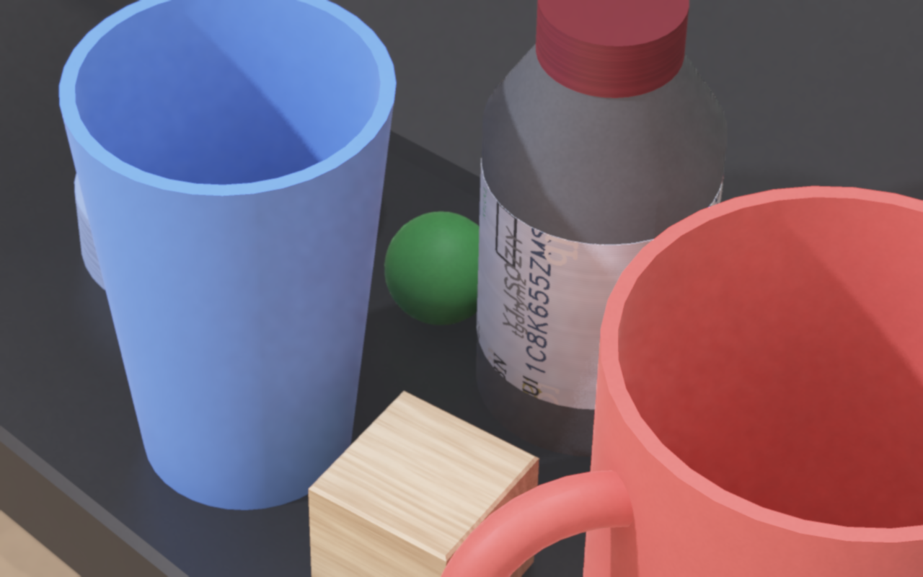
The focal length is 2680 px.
Q: What's the range from the camera to the spot at pixel (427, 446), in centimetres? Number only.
A: 54.2
Q: So how far away from us is the cup at (236, 260) in this picture, in centimetres? Number only.
A: 51.3
Q: Tell me how far it is between the ball at (435, 268) and the cup at (236, 260). I need it in centimetres. Number only.
A: 9.2
